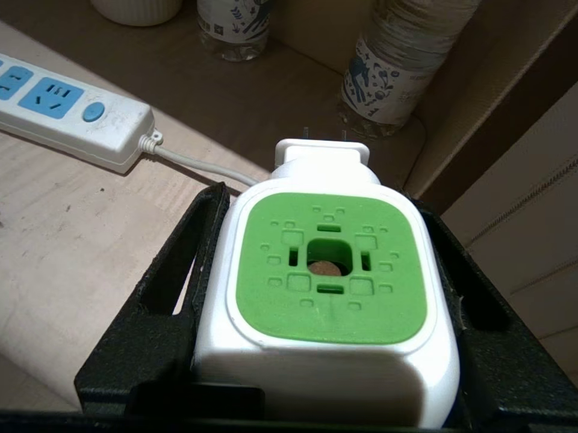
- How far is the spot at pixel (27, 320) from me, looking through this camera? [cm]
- 24 cm
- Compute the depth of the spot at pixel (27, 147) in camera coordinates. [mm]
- 302 mm
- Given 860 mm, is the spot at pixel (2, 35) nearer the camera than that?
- yes
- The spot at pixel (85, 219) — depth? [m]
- 0.28 m
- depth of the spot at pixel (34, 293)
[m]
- 0.25 m
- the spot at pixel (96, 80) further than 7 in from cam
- yes
